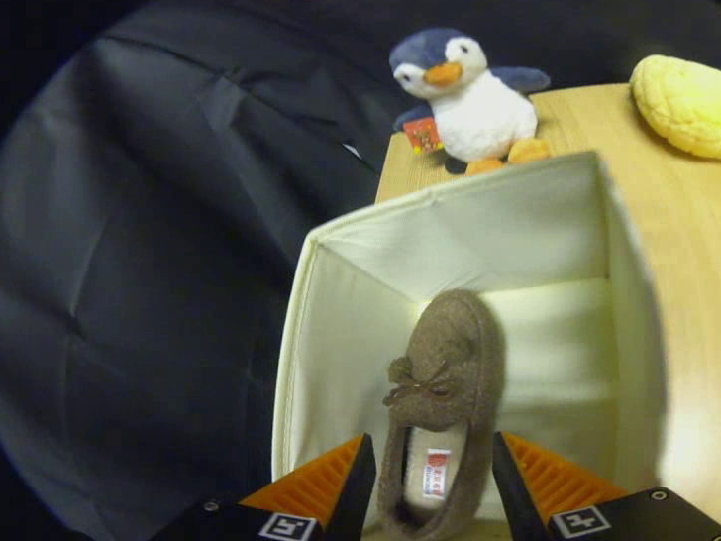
- how far away is the cream fabric storage box near (552, 226) from the camera in this shot
a. 11.3 in
b. 6.9 in
- b
- what depth is the spot at (546, 107) at
a. 5.4 in
b. 8.8 in
c. 3.3 in
d. 14.4 in
- d
- Which sits further from the lens, the spot at (455, 212) or the plush penguin near (471, 101)?
a. the plush penguin near (471, 101)
b. the spot at (455, 212)
- a
- What's the range from the camera to the spot at (304, 219)?
a. 30.8 in
b. 7.1 in
c. 14.8 in
- a
- distance from camera to the spot at (608, 440)?
a. 6.2 in
b. 4.2 in
- a
